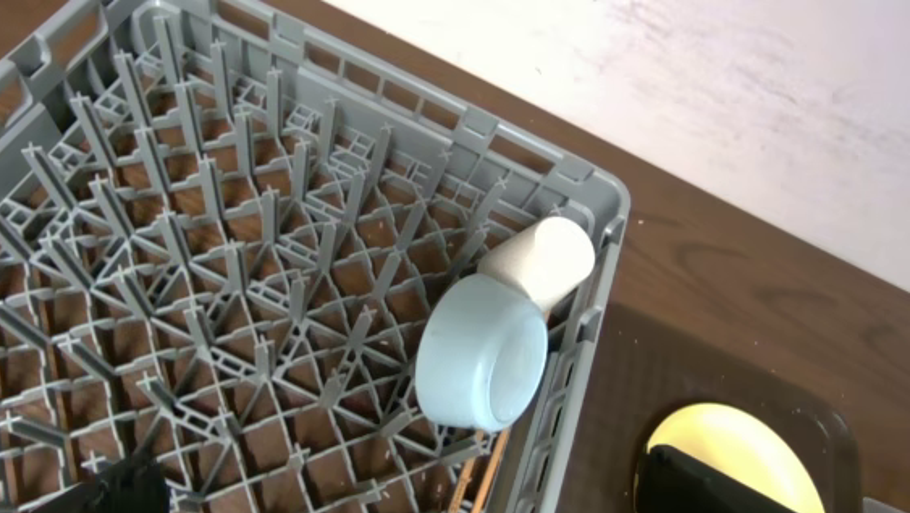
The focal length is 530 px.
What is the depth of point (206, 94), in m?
0.53
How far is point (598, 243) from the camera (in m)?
0.46
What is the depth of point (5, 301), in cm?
40.3
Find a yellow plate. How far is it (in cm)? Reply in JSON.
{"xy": [713, 431], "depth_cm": 48.2}
